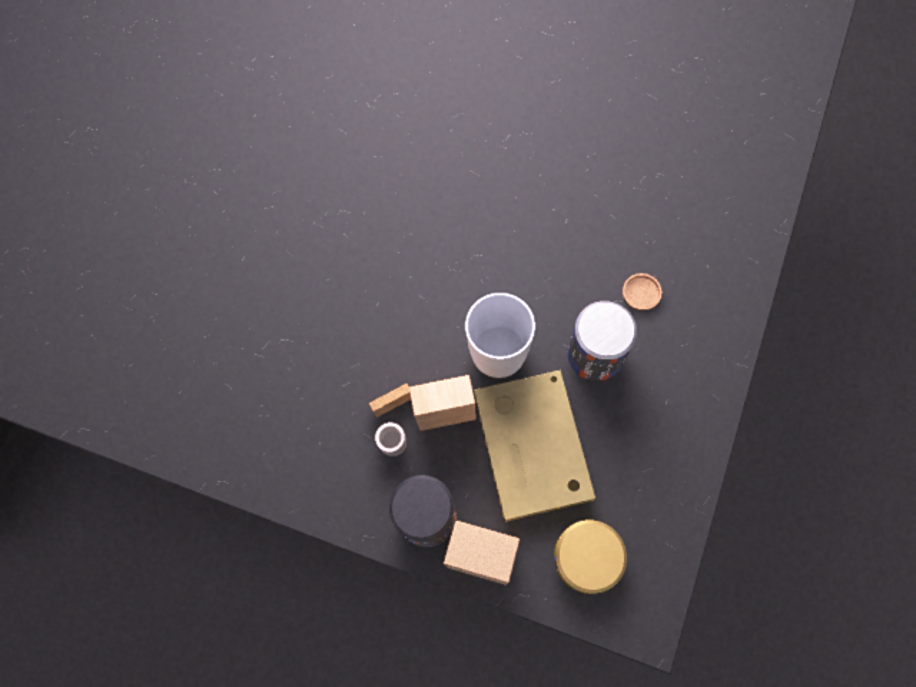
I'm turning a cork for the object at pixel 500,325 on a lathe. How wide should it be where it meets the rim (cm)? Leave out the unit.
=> 8
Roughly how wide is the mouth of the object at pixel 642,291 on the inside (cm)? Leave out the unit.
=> 5
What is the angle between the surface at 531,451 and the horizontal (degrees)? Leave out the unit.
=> 0
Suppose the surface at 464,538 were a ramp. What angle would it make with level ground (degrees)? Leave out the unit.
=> 0
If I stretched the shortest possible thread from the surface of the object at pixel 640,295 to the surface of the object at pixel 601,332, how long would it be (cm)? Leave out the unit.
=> 5
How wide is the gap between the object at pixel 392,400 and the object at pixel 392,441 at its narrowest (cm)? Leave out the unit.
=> 2
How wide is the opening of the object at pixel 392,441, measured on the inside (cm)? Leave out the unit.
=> 3
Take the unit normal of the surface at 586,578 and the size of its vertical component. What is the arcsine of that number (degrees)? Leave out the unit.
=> 90
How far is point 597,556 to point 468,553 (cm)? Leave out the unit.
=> 17
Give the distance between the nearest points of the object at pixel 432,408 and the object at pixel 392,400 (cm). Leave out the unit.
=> 1
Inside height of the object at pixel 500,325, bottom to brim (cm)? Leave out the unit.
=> 11
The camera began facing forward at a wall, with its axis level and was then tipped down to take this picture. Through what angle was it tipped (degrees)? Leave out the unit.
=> 73
